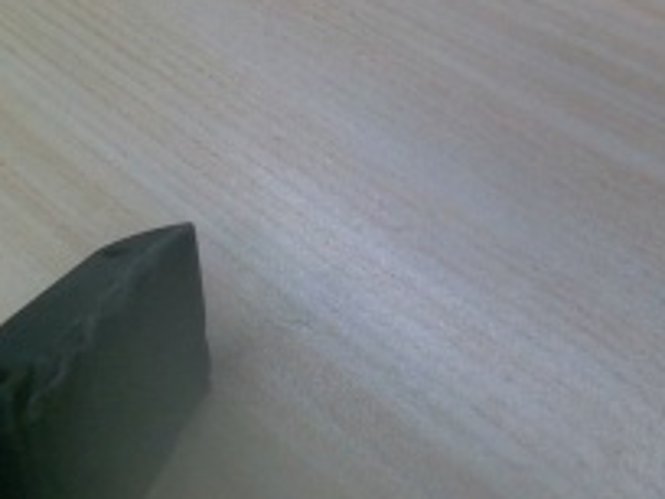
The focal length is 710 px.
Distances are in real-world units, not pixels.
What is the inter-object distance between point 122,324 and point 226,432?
3.3 cm

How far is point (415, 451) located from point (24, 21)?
0.360 feet

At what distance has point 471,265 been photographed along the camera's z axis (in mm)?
108

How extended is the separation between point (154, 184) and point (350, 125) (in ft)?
0.110

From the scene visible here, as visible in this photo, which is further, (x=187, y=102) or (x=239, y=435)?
(x=187, y=102)

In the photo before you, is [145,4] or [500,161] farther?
[145,4]

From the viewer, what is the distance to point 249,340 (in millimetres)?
107

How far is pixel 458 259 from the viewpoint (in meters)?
0.109

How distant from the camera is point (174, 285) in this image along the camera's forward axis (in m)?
0.085

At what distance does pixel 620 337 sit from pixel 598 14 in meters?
0.065

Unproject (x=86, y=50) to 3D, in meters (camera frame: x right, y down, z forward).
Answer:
(-0.044, -0.037, 0.138)

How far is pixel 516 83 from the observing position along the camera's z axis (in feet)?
0.403

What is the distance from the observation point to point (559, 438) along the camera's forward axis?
0.095 metres

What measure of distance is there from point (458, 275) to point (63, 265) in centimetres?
6.1

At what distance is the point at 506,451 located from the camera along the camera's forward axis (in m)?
0.095

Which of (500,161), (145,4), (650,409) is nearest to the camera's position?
(650,409)

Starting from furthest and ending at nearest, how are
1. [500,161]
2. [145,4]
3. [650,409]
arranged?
[145,4], [500,161], [650,409]

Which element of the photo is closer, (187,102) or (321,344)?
(321,344)

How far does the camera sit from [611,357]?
0.323 ft

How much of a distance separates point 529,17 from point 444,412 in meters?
0.076

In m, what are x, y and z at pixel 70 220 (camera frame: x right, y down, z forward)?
(-0.041, -0.005, 0.122)

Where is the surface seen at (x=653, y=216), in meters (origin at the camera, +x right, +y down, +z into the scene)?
(0.052, -0.005, 0.108)

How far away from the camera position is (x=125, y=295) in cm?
7.5
